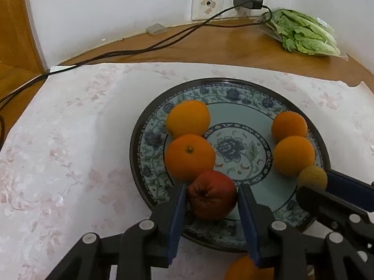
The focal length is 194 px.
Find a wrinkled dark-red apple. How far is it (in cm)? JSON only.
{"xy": [212, 195], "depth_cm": 10.7}
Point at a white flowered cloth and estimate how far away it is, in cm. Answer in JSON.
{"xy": [54, 144], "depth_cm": 15.0}
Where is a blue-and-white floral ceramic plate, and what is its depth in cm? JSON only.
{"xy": [237, 89], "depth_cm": 21.1}
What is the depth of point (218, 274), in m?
0.108
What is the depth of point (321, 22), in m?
0.375
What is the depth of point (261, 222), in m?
0.082
